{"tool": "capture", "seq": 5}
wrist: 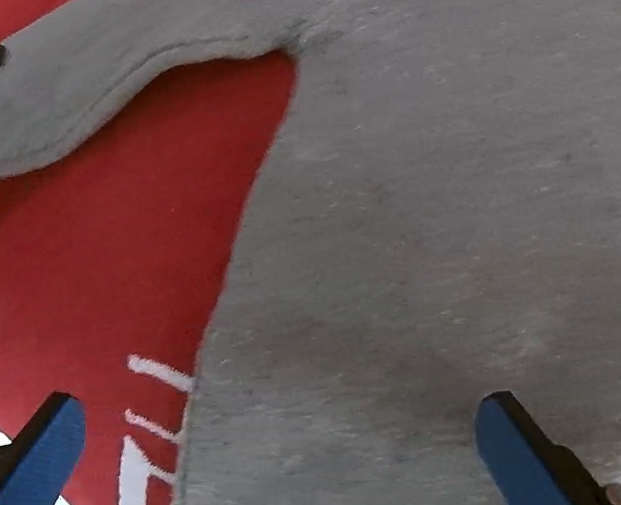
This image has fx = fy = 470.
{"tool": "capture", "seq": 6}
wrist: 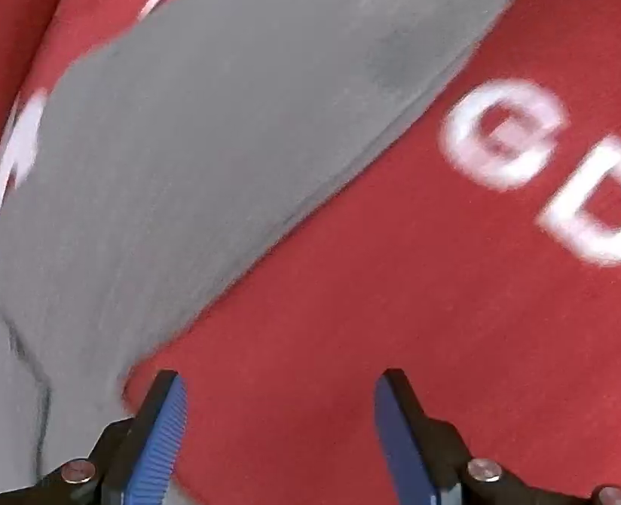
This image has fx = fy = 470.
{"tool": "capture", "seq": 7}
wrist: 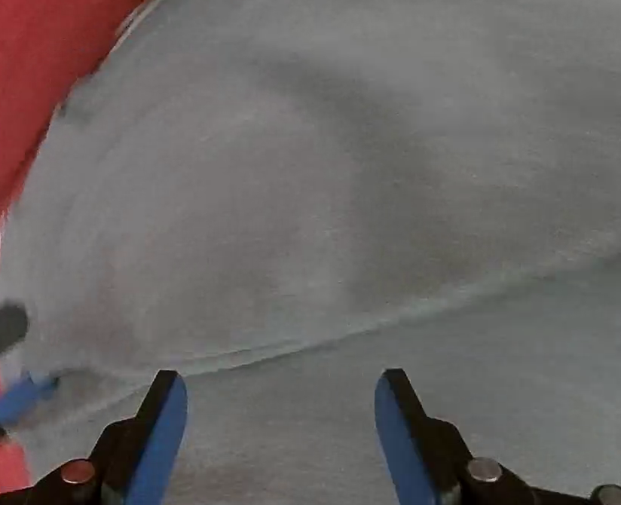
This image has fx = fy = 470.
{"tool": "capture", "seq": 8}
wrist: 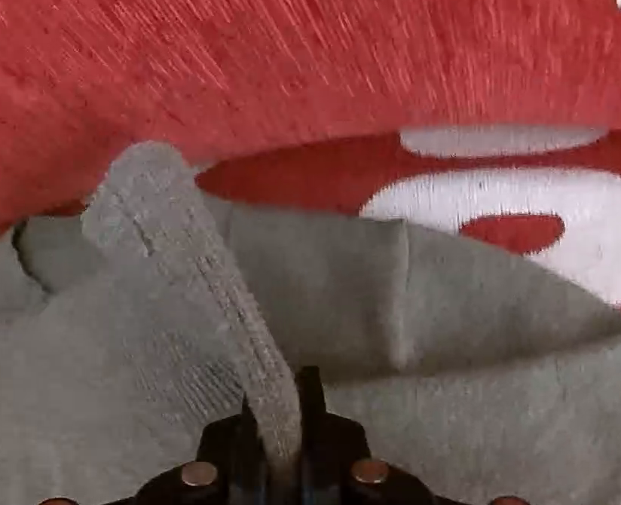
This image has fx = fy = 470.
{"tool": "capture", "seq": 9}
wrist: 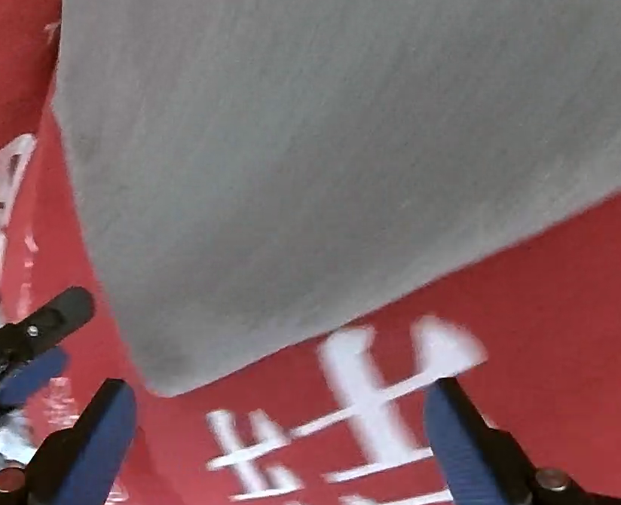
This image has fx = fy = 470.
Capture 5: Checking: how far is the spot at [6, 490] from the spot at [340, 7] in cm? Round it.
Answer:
Approximately 19 centimetres.
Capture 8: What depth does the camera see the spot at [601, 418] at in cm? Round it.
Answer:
Approximately 12 centimetres.
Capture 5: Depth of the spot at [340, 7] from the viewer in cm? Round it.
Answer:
17 centimetres.
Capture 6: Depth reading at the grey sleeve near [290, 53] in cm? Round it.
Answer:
I'd say 15 centimetres.
